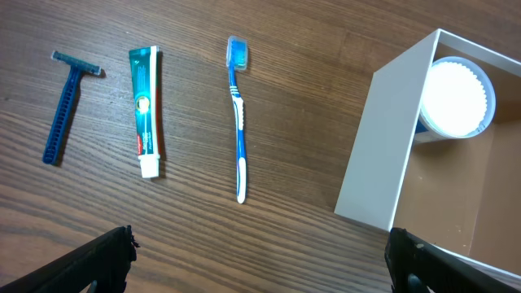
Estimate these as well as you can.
The approach-axis offset between the TCP and the toothbrush at (238,44) is 25.3 centimetres.
The straight-line distance between the gripper tips and the toothpaste tube at (143,56) is 26.7 centimetres.
With the gripper as reference, the toothbrush at (238,44) sits to the left.
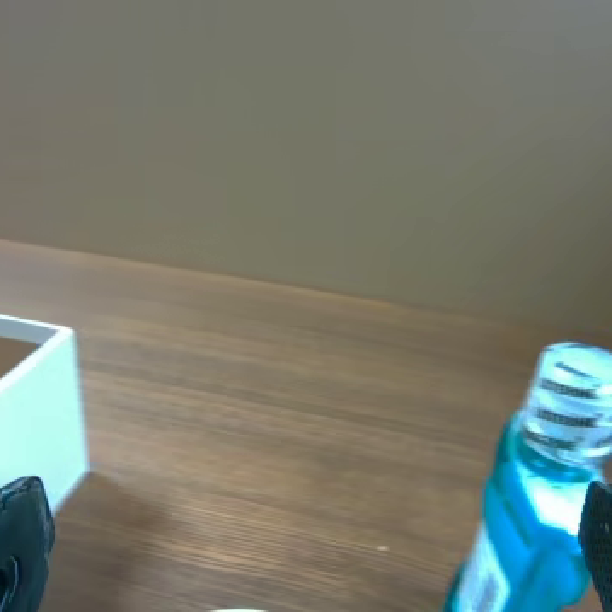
The approach-axis offset between the TCP and the blue bottle at (524,575) is 6.1 centimetres.
With the gripper as reference, the blue bottle at (524,575) sits to the right.
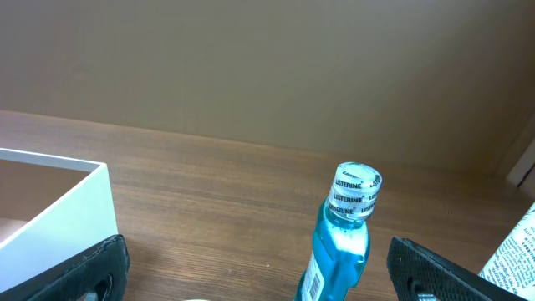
The approach-axis offset between the TCP and the blue bottle at (340,237) is 7.4 centimetres.
With the gripper as reference, the blue bottle at (340,237) sits to the right.
